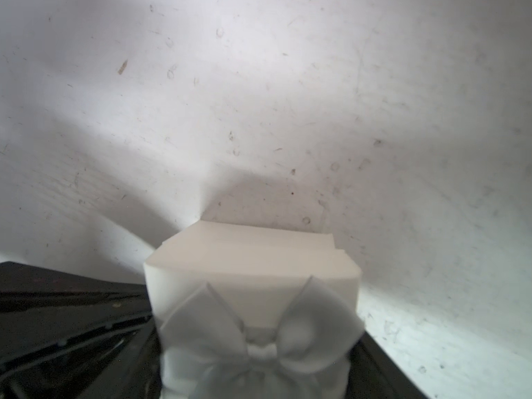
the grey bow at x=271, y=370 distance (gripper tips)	2.4 centimeters
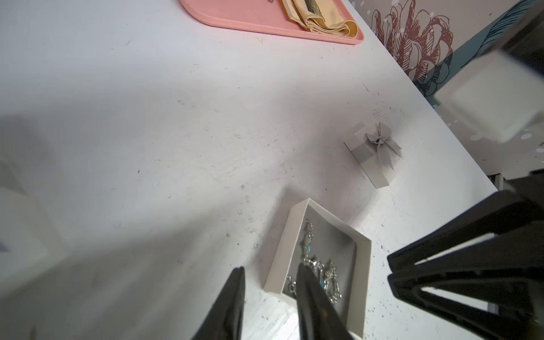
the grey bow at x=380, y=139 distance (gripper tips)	23.5 centimeters
